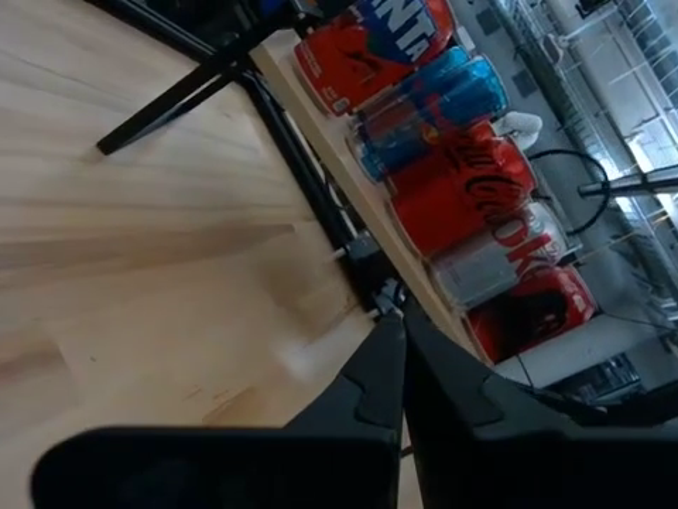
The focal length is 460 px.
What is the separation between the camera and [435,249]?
1.366ft

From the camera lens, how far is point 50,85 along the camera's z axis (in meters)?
0.339

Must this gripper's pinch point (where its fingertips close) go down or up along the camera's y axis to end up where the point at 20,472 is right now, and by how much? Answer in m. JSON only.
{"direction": "down", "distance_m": 0.072}

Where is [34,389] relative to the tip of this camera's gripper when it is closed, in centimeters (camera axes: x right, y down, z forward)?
(-15.8, 4.3, 11.0)

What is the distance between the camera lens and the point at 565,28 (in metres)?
2.928

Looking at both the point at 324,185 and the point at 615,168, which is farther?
the point at 615,168

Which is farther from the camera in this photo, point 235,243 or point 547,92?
point 547,92

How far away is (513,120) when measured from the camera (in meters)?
2.023

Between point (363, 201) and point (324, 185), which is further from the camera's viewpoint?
point (324, 185)

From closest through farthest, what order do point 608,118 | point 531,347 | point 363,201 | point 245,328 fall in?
point 363,201 → point 245,328 → point 531,347 → point 608,118

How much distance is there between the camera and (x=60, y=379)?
9.14 inches

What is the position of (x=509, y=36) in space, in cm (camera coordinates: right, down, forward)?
(123.3, -157.9, 324.3)

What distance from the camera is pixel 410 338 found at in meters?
0.090

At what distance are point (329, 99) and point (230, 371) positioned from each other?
0.731ft

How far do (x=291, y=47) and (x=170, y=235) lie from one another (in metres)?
0.181

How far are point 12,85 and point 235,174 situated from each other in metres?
0.253

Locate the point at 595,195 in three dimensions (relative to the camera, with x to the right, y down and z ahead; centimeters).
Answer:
(178.5, -40.8, 308.3)

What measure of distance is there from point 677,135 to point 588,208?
2.565 ft

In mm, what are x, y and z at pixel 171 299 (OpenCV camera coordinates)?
(-120, 32, 335)

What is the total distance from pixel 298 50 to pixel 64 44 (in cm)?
19.3

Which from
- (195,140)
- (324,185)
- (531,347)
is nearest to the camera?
(531,347)

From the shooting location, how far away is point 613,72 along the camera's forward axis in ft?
8.897

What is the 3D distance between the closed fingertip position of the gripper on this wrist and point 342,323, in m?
0.496

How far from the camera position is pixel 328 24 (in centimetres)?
35.1

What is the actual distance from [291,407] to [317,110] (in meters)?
0.249

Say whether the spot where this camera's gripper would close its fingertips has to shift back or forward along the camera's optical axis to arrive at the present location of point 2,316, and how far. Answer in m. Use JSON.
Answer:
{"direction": "forward", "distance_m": 0.115}

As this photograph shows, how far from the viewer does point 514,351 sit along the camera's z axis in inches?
18.07
